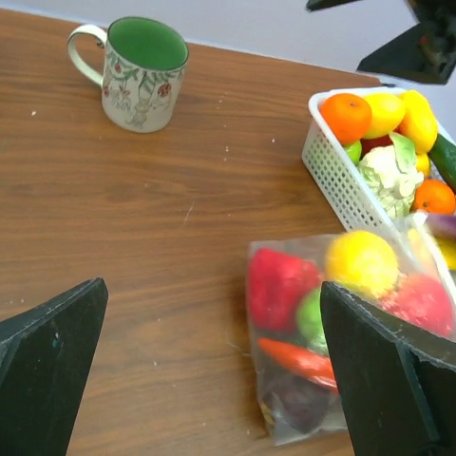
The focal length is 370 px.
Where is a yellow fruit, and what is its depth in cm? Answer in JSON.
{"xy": [388, 106], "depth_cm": 54.6}
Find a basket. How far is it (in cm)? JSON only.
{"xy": [355, 204], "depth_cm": 52.9}
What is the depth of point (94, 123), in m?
0.507
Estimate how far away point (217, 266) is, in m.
0.467
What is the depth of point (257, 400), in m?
0.394
